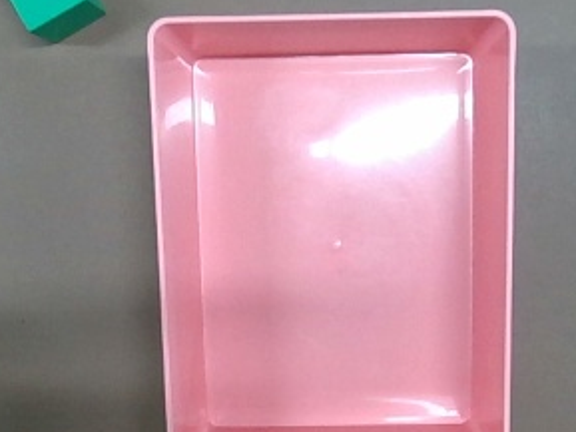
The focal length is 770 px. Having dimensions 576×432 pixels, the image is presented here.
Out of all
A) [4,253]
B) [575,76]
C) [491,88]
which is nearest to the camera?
[491,88]

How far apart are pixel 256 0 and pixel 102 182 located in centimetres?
18.6

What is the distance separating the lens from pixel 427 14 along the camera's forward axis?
0.510 metres

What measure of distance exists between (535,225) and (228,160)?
24.9cm

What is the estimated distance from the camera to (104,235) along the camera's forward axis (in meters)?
0.632

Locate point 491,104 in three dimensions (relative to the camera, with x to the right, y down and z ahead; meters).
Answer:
(0.145, -0.079, 0.553)

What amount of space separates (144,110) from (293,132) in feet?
0.389

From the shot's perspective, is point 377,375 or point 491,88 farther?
point 377,375

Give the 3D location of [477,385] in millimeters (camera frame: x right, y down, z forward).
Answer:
(150, 134, 593)

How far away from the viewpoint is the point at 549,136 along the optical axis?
604 mm

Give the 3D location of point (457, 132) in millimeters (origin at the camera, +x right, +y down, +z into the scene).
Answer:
(133, -64, 606)

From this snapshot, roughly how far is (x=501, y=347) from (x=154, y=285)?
0.279 meters

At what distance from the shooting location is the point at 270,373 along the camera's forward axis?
0.629 metres

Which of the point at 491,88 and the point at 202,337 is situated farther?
the point at 202,337

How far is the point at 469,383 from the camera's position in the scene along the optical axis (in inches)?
24.22

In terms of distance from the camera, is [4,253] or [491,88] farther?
[4,253]

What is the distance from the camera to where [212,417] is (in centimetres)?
63.3

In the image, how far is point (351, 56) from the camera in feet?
1.994

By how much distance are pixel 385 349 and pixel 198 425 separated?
6.37 inches

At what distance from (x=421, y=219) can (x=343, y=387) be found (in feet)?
0.495

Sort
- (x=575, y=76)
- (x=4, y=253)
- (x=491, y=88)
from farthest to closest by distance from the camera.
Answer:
(x=4, y=253) > (x=575, y=76) > (x=491, y=88)

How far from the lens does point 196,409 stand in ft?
1.966

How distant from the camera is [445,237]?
0.611m
